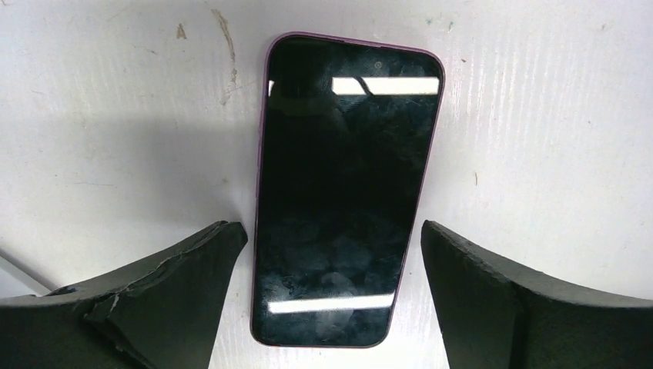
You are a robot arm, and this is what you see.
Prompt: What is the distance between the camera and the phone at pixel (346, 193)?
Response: Its depth is about 5.8 in.

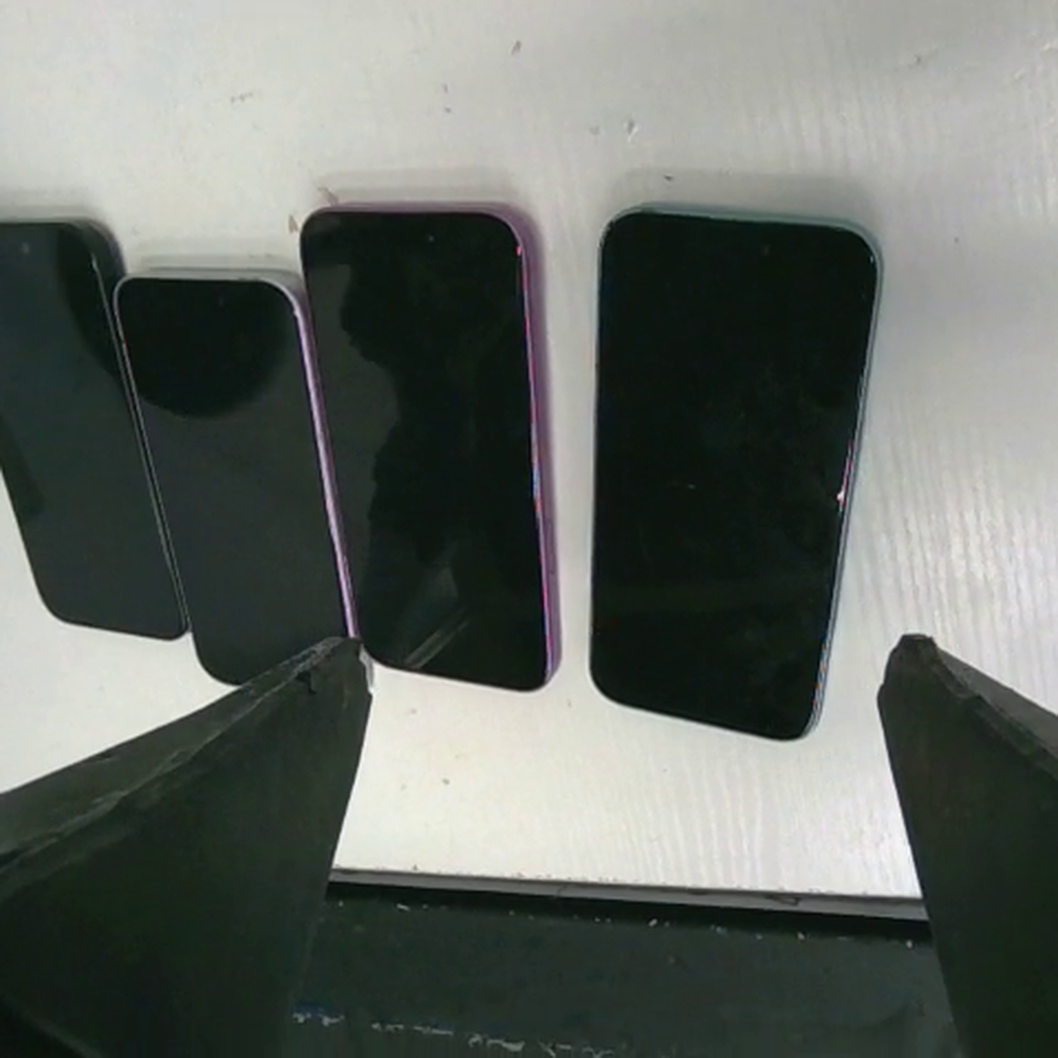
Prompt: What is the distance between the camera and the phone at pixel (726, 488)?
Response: Its depth is about 10.3 in.

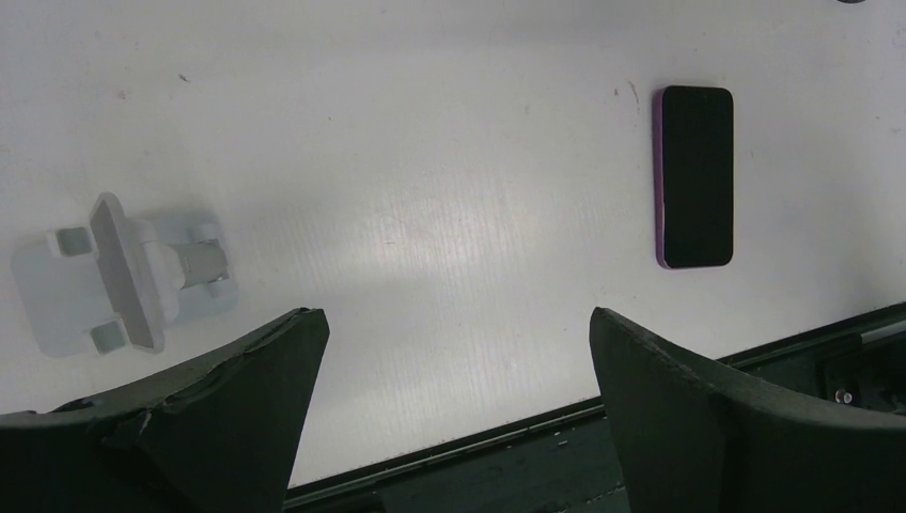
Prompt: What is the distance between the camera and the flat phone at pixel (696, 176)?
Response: Its depth is about 14.8 in.

